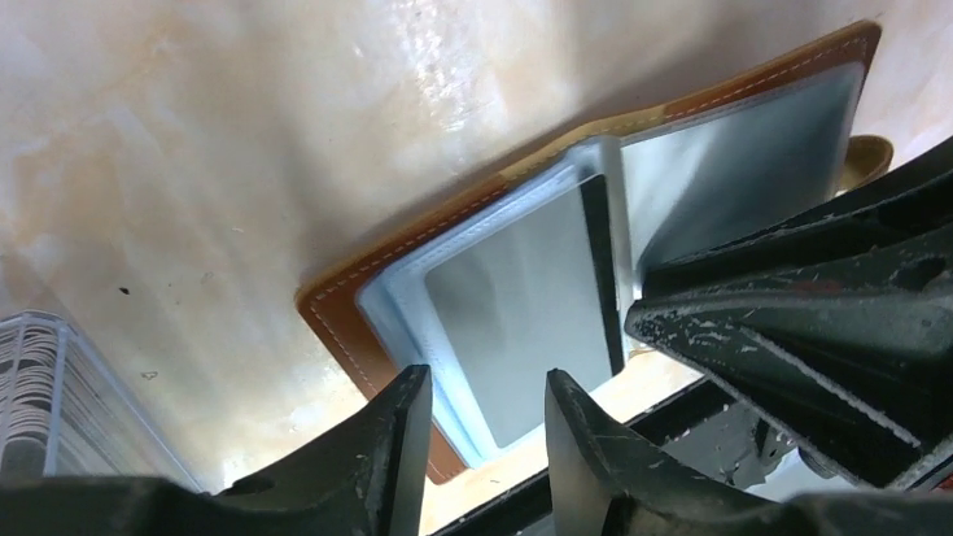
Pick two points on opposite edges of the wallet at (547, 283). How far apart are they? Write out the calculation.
True span ≈ 17.1 cm
Edges: (364, 392), (856, 100)
Span in pixels = √((856 − 364)² + (392 − 100)²) = 572 px
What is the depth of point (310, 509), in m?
0.053
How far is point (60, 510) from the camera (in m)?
0.032
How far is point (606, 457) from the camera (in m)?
0.086
